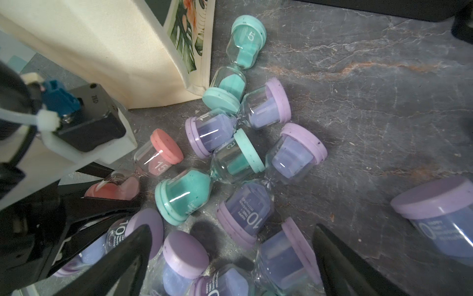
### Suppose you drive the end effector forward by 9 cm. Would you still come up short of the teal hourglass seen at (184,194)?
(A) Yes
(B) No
(B) No

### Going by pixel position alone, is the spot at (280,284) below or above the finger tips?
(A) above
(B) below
(B) below

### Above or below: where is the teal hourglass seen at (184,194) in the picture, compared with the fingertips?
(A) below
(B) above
(B) above

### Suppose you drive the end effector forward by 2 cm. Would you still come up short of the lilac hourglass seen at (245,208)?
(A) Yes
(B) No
(A) Yes

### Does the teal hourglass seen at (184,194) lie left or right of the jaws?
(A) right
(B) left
(B) left

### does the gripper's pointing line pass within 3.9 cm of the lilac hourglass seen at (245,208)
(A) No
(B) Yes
(B) Yes

